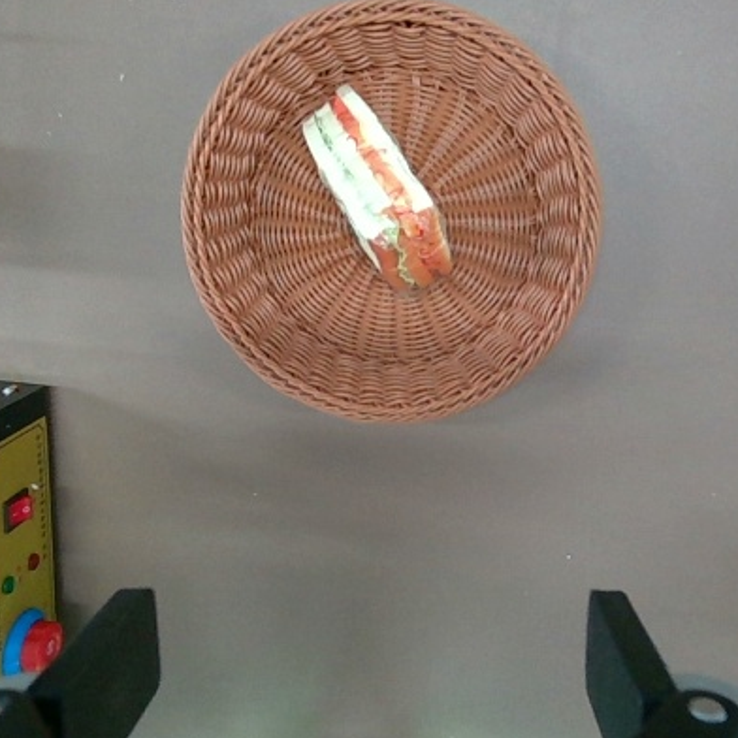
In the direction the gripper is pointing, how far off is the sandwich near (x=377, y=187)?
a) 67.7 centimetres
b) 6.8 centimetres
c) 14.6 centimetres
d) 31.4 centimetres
d)
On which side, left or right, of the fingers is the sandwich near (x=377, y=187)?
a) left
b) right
a)
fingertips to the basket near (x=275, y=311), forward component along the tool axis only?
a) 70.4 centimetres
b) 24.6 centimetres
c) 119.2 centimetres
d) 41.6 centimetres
d)
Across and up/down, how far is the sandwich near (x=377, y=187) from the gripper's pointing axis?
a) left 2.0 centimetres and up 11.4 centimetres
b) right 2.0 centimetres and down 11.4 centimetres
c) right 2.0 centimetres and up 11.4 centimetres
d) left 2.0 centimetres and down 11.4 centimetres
a)
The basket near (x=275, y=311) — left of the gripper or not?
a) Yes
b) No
a)
